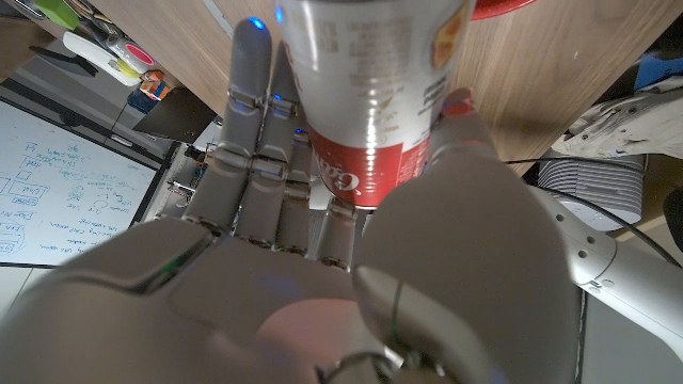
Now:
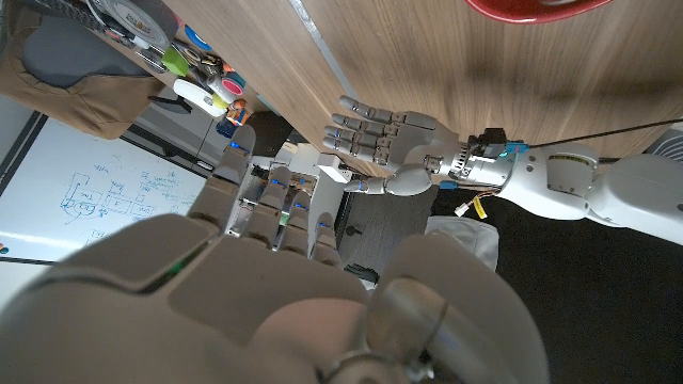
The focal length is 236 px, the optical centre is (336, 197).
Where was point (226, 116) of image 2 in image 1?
[140, 88]
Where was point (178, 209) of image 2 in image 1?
[84, 191]
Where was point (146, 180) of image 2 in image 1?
[34, 153]
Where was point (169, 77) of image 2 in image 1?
[54, 27]
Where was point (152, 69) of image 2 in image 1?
[26, 13]
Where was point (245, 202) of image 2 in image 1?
[176, 186]
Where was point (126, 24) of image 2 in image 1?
out of view
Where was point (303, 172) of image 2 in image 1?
hidden
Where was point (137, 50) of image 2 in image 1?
out of view
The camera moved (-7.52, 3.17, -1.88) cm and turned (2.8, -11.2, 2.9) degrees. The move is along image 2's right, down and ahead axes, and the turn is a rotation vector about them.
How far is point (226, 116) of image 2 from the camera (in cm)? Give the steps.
In image 1: (140, 88)
Lens distortion: small, but non-square pixels can throw off triangulation
Depth by eye ≈ 103.2 cm
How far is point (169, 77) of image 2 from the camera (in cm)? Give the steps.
In image 1: (54, 27)
Lens distortion: small, but non-square pixels can throw off triangulation
Depth by eye ≈ 98.2 cm
